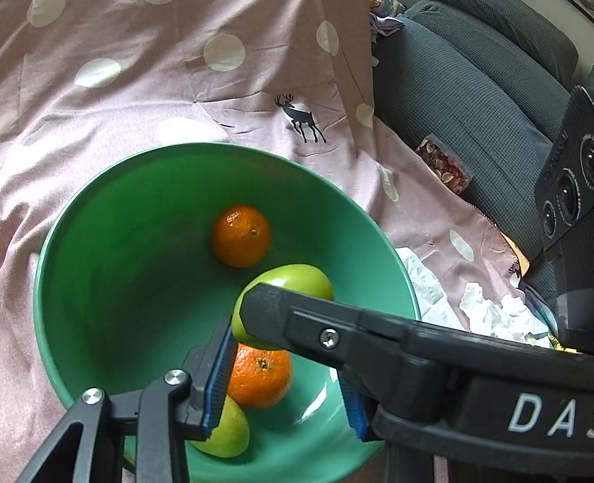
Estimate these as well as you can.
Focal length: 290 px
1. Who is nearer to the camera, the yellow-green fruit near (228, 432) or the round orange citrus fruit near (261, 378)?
yellow-green fruit
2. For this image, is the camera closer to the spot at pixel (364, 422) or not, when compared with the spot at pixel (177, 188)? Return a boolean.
True
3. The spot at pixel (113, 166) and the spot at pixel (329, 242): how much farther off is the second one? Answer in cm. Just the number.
8.3
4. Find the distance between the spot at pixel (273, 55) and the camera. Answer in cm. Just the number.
39.0
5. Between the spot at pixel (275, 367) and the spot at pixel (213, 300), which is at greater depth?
spot at pixel (213, 300)
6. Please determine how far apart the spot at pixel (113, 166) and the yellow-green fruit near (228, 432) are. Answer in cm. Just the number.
15.4
